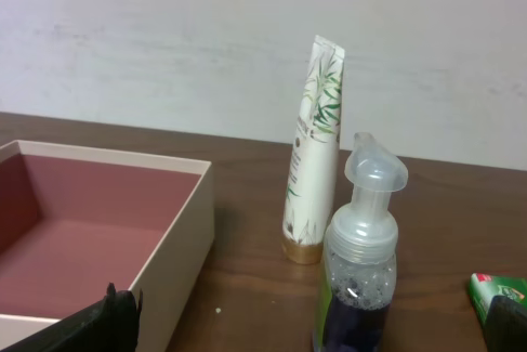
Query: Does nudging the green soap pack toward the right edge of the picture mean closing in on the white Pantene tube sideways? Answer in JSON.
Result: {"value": "no"}
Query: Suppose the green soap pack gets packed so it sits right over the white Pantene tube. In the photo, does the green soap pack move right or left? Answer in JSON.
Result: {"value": "left"}
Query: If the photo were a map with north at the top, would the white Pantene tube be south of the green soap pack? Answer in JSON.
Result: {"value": "no"}
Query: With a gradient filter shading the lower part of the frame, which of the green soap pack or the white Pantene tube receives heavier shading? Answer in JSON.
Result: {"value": "the green soap pack"}
